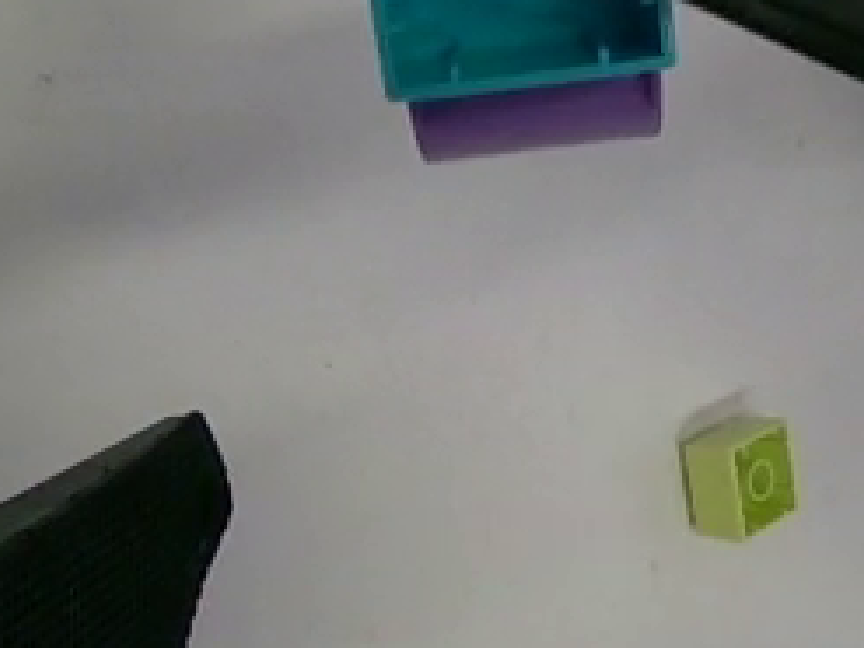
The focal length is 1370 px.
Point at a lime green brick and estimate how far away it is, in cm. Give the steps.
Pixel: (736, 467)
Endpoints: (733, 422), (748, 537)
Size in pixels = √((748 − 733)² + (537 − 422)²) = 116 px
Real size ≈ 3.7 cm
Depth = focal length × real size ÷ size in pixels = 1370 × 3.7 ÷ 116 = 43.7 cm
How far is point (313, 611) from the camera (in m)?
0.339
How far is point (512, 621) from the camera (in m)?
0.389
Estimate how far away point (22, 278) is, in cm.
28.6
